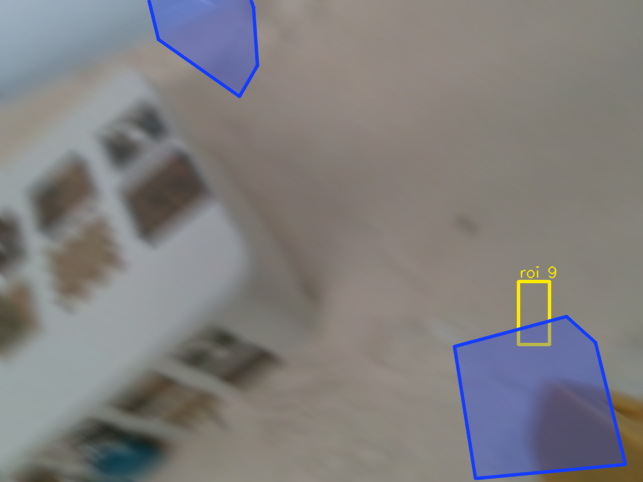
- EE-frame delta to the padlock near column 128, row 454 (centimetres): left by 6.3 / down by 15.5 / forward by 11.5
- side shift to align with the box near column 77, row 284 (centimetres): left by 8.6
